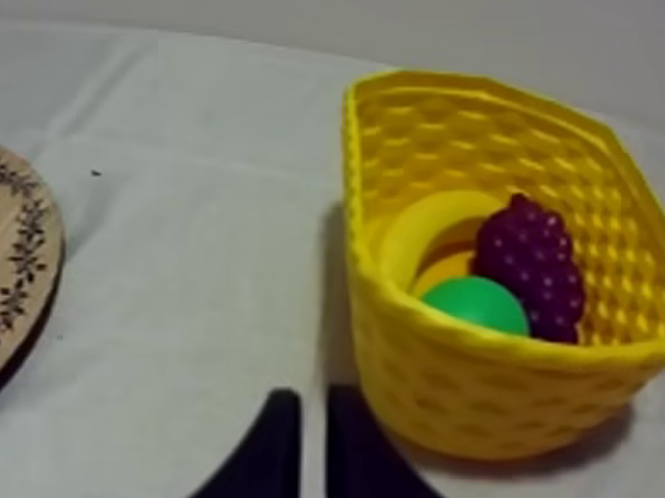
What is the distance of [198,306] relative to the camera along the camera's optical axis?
367 millimetres

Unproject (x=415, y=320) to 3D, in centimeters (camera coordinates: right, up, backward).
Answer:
(3.0, -2.6, -24.0)

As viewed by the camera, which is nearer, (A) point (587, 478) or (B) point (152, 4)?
(A) point (587, 478)

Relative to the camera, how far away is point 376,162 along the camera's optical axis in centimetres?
40.3

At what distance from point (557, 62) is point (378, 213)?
335 mm

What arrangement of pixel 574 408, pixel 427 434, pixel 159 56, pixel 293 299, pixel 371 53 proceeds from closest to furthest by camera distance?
pixel 574 408, pixel 427 434, pixel 293 299, pixel 159 56, pixel 371 53

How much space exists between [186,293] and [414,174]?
0.164 m

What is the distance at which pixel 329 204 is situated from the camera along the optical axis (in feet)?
1.480

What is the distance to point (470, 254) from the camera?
1.400 feet

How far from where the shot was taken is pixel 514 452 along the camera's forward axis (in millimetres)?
297

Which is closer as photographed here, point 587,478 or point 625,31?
point 587,478

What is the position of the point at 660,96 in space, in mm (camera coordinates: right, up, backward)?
(347, 163, -627)

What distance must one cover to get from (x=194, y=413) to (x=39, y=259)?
13.4 cm

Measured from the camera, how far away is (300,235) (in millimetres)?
423

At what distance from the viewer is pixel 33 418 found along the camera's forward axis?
0.966 ft

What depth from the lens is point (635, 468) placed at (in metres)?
0.319

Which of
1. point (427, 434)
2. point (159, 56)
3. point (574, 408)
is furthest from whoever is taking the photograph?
point (159, 56)

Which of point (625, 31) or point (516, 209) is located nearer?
point (516, 209)

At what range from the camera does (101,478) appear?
0.278m

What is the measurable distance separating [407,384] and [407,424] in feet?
0.116

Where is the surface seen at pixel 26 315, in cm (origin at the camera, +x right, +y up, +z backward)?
(-16.3, -3.5, -32.5)

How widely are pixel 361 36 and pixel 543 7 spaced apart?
182 millimetres

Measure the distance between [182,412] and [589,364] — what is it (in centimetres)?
19.1
